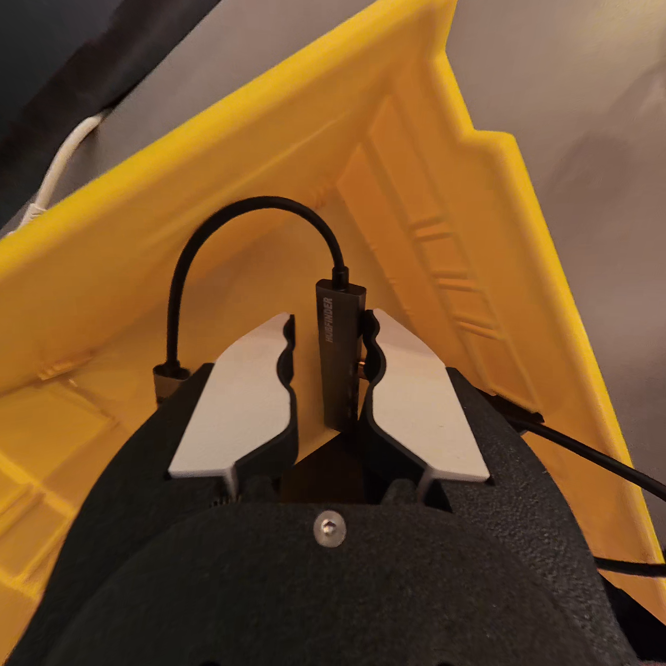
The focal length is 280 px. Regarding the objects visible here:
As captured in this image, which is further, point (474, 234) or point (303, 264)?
point (303, 264)

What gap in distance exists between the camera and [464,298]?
4.56 inches

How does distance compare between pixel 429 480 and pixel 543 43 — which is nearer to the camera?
pixel 429 480

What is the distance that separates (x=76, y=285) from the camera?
8.0 cm

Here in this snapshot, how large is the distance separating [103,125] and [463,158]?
0.166 metres

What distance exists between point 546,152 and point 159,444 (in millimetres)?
245

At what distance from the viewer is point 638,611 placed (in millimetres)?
297

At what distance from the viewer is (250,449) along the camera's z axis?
0.066 meters

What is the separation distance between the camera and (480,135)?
70 mm

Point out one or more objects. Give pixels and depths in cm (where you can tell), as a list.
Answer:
- orange-tipped plug [360, 367]
- yellow bin [252, 151]: 7.1 cm
- dark grey hub [337, 346]: 13.4 cm
- white cable [61, 162]

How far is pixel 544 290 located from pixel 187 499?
10.4 cm

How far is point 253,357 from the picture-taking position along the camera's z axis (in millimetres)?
96

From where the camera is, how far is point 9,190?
13.5cm

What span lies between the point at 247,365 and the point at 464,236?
85 mm

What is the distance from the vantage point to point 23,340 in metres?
0.090

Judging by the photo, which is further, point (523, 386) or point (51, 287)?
point (523, 386)

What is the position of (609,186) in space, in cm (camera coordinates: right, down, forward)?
(18.3, -9.6, 18.4)

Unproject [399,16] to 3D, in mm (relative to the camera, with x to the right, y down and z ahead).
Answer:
(14, -65, 58)
